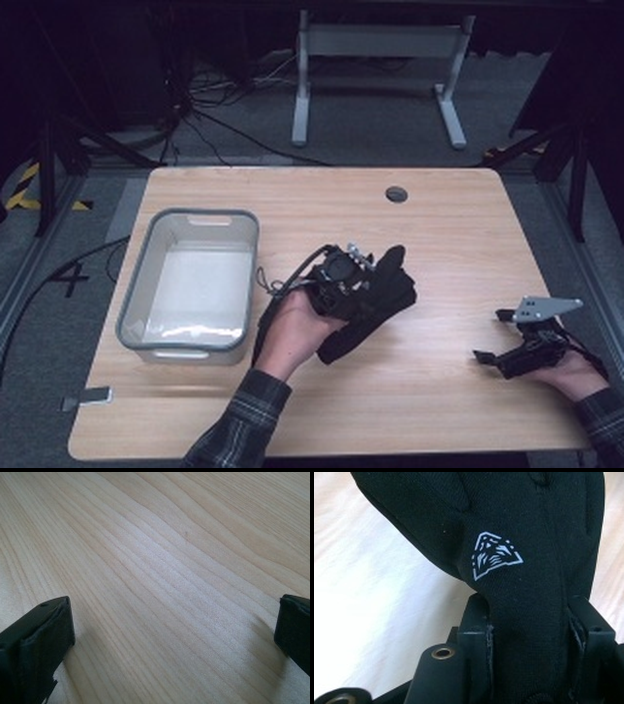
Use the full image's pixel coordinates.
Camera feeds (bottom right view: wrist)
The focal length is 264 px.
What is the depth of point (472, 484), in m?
0.09
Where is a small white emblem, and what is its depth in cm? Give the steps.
Pixel: (495, 557)
Endpoints: (471, 559), (511, 544)
Apparent span = √((511 − 471)² + (559 − 544)²) = 43 px
True span ≈ 1.5 cm
Distance = focal length × true span / apparent span = 264 × 1.5 / 43 = 9.2 cm
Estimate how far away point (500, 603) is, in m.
0.09
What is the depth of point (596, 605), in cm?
21.9
